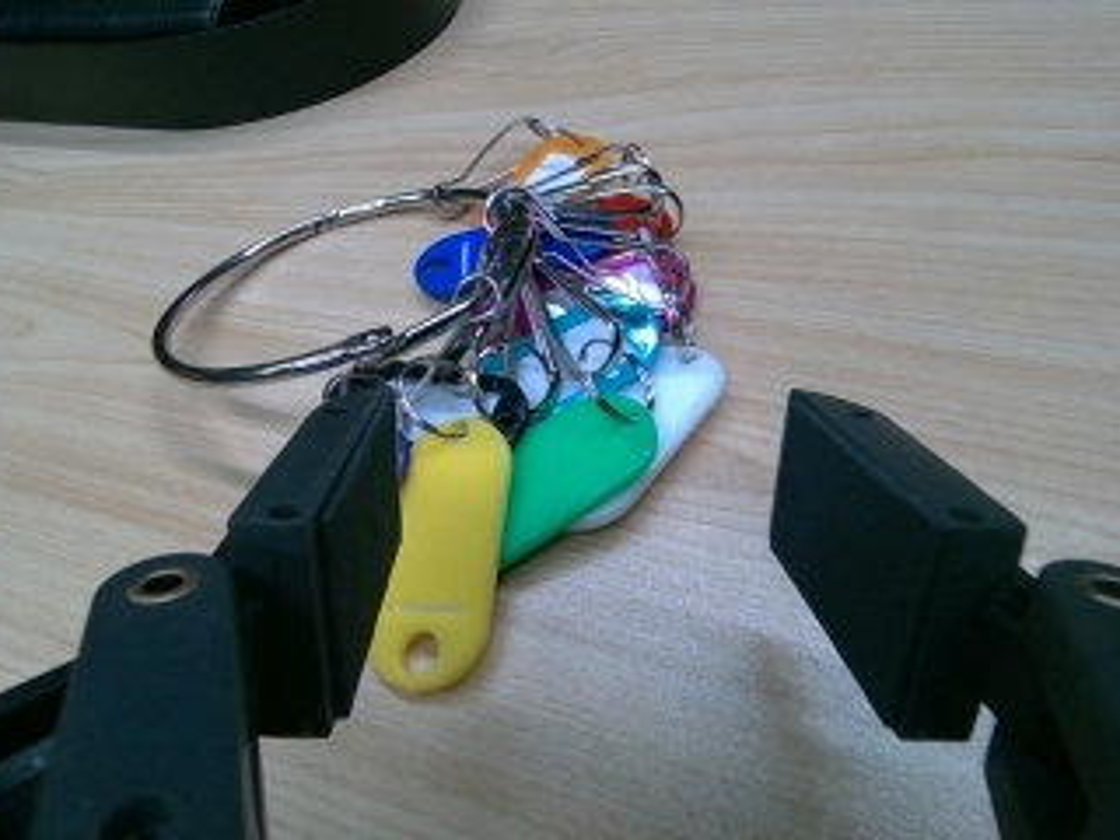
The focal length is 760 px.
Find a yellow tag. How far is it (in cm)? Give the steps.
Pixel: (442, 540)
Edges: (421, 690), (471, 422)
Size in pixels = sqrt((471 - 421)^2 + (690 - 422)^2) = 273 px
Physical size: about 4.6 cm
Distance = focal length * physical size / size in pixels = 760 * 4.6 / 273 = 12.8 cm
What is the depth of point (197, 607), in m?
0.063
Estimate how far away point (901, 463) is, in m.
0.079
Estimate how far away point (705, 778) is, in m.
0.107
